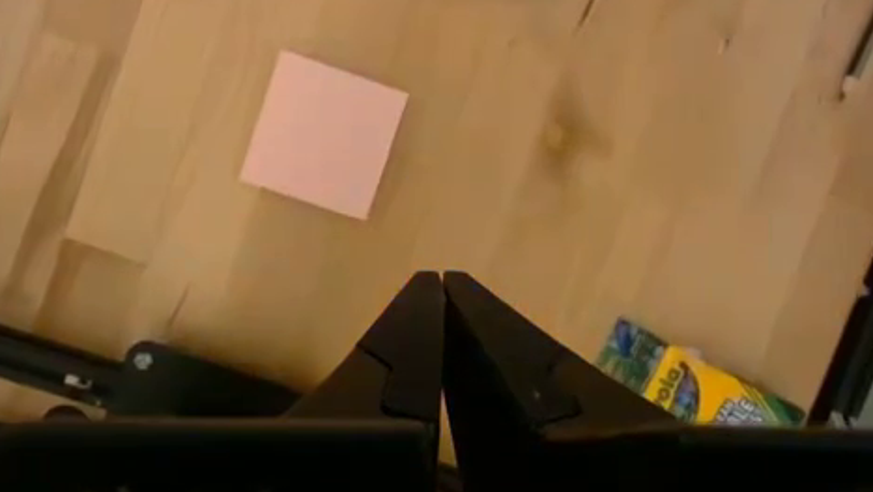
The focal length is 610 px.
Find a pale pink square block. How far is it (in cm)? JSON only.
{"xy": [328, 124], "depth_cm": 34.5}
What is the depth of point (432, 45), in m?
0.348
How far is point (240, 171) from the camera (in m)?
0.345
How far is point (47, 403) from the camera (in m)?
0.339
